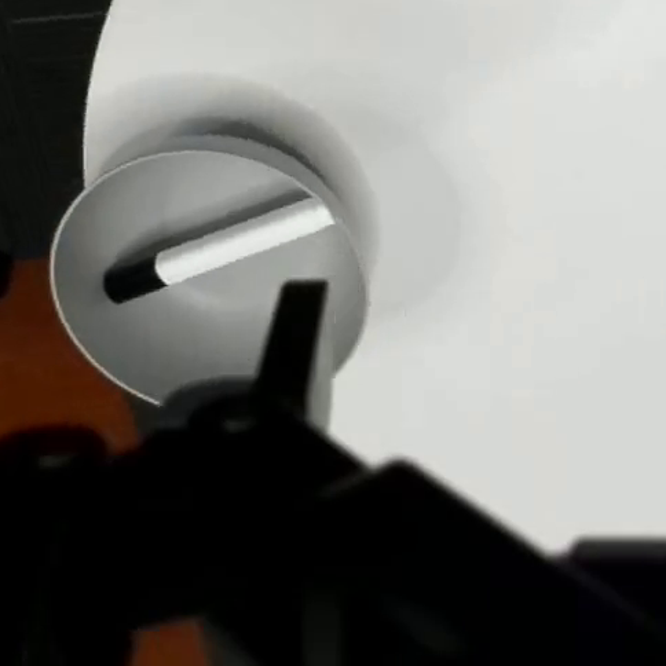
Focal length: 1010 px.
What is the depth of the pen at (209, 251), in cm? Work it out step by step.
True size ~ 13.8 cm
Endpoints: (105, 289), (326, 210)
Size in the image = sqrt((326 - 105)**2 + (289 - 210)**2) = 235 px
Distance from the camera = focal length * true size / size in the image = 1010 * 13.8 / 235 = 59.3 cm
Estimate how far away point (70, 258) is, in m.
0.54
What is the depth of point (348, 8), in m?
0.54
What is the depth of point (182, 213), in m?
0.59
